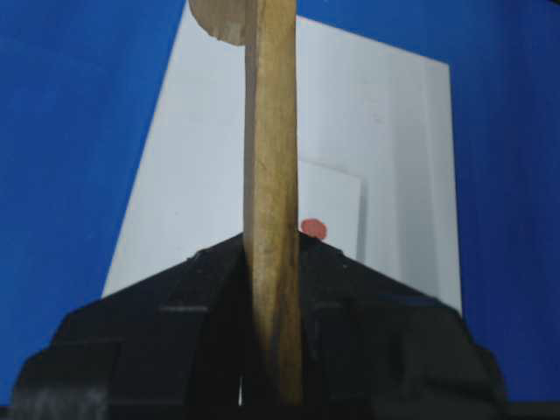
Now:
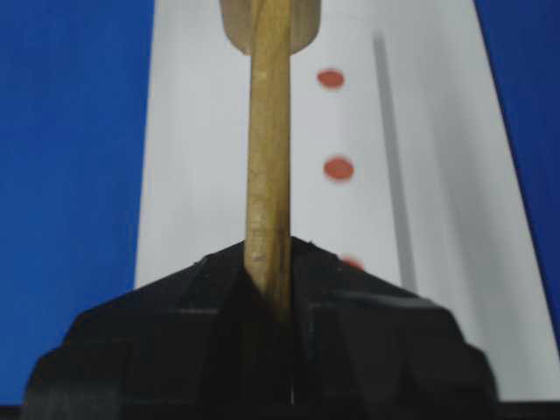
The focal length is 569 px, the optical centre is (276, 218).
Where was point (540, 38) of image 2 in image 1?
[508, 220]
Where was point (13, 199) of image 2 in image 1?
out of view
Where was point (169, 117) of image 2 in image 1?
[145, 217]
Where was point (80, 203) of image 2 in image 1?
[30, 291]
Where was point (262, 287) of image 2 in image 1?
moved
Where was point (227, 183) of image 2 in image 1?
hidden
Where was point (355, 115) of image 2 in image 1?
hidden
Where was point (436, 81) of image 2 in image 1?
[409, 241]
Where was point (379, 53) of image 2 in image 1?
[362, 199]
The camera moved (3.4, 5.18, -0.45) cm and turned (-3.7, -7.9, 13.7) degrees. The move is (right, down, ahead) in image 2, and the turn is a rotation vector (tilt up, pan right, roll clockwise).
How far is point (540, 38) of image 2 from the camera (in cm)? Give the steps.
Same point in image 1: (508, 220)
Lens distortion: small
With the camera's turn undone = (508, 220) rotated by (3.7, 7.9, -13.7) degrees = (595, 113)
Parallax in y = 113 − 38 = 75 px
Pixels from centre = 113 − 218 = -105 px
Depth = (focal length × move down − pixels from centre × move ahead) ÷ parallax = (569 × 5.18 − (-105) × (-0.45)) ÷ 75 = (2947.42 − 47.25) ÷ 75 = 2900.17 ÷ 75 = 38.7 cm
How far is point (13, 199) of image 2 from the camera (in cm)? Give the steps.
Same point in image 1: out of view, so can't triangulate
Depth by eye ≈ 32.1 cm
